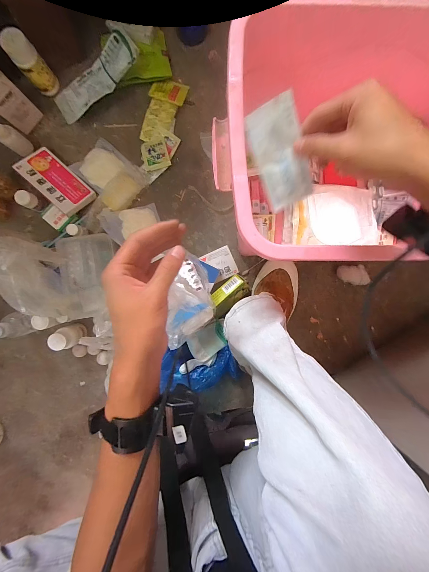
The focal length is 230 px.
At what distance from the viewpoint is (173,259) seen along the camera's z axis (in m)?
0.24

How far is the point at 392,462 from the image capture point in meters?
0.18

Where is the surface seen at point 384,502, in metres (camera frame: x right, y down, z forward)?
(0.108, 0.138, 0.149)

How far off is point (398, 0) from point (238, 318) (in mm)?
496

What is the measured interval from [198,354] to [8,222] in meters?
0.53

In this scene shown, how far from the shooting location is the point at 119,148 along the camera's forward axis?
1.745 ft

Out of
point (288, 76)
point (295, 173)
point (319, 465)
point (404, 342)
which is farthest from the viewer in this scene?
point (404, 342)

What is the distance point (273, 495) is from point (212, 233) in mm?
473

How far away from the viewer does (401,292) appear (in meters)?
0.59

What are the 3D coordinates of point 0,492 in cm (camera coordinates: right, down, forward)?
(-51.6, 49.8, 56.4)

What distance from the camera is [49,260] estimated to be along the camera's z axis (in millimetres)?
443

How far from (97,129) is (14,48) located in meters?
0.17

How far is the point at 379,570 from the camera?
5.10 inches

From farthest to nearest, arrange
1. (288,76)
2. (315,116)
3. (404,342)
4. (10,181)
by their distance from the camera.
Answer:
1. (404,342)
2. (10,181)
3. (288,76)
4. (315,116)

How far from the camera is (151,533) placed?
26.3 centimetres

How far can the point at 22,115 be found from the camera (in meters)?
0.48

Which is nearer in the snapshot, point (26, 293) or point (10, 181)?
point (26, 293)

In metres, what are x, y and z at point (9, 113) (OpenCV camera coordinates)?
(-0.403, -0.338, 0.459)

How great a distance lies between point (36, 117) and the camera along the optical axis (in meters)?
0.51

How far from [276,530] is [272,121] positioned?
376 mm

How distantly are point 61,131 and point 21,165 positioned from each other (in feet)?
0.38

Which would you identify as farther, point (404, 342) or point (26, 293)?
point (404, 342)

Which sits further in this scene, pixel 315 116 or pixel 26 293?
pixel 26 293
